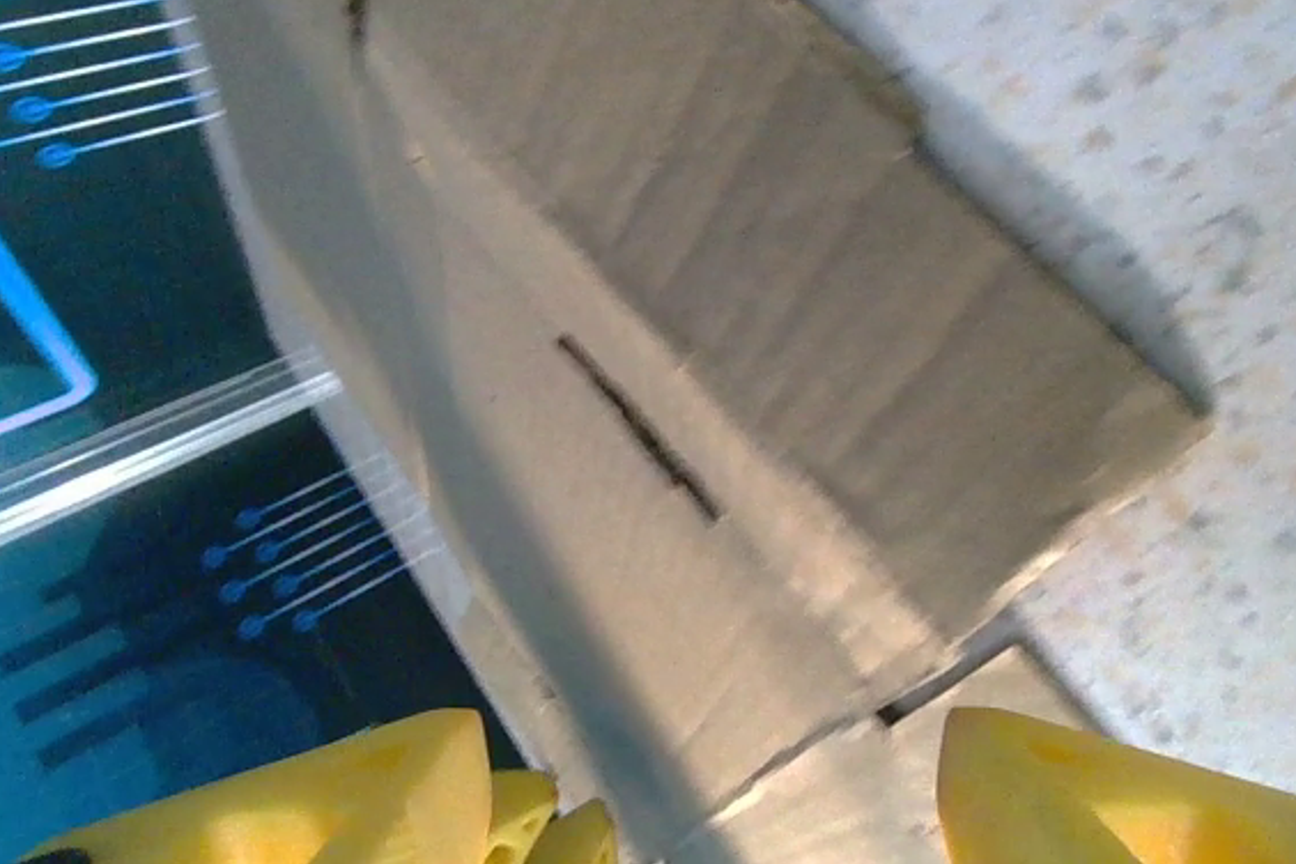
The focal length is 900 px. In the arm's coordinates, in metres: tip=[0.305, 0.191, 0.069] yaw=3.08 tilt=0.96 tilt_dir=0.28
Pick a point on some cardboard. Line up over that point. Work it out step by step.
Cardboard: pixel (582, 253)
Going straight down, the gripper lands at: (1042, 521)
Offset right in the picture ≈ -0.087 m
Offset up in the picture ≈ 0.004 m
Picture right, in the arm's axes = (cos(yaw), sin(yaw)) = (cos(3.08), sin(3.08)) = (-0.998, 0.062)
Picture up, in the arm's axes = (-sin(yaw), cos(yaw)) = (-0.062, -0.998)
Move = offset right · picture right + offset up · picture up = -0.087 · (-0.998, 0.062) + 0.004 · (-0.062, -0.998) = (0.087, -0.009) m
Goal = tip + move = (0.305, 0.191) + (0.087, -0.009) = (0.392, 0.182) m
Distance to move = √(0.087² + (-0.009)²) = 0.087 m
Lined up already (within 0.02 m)? 0.087 ≥ 0.02, so no
